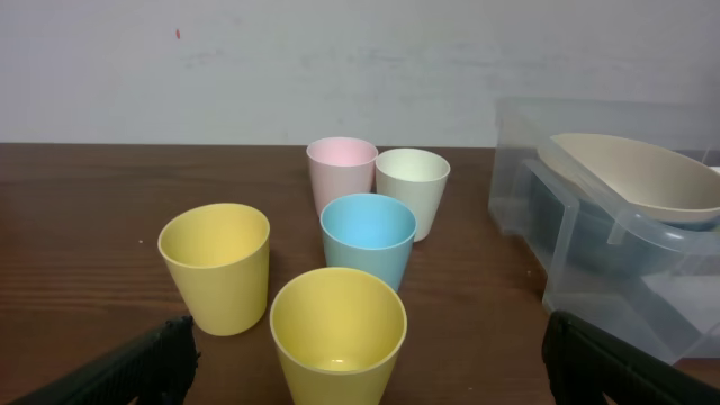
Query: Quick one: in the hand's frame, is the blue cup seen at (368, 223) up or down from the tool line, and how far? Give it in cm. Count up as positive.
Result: -8.5
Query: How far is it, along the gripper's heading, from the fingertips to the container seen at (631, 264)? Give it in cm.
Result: 12.3
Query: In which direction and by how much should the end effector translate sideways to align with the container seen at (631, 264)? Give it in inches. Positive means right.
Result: 6.9
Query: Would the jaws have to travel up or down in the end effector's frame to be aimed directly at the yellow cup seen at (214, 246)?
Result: down
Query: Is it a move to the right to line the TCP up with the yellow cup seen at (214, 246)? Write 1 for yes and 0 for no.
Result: 0
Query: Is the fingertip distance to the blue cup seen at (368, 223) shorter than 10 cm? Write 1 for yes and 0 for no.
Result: 0
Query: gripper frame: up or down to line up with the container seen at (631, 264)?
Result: down
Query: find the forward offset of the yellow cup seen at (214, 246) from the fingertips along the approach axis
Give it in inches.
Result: 7.0
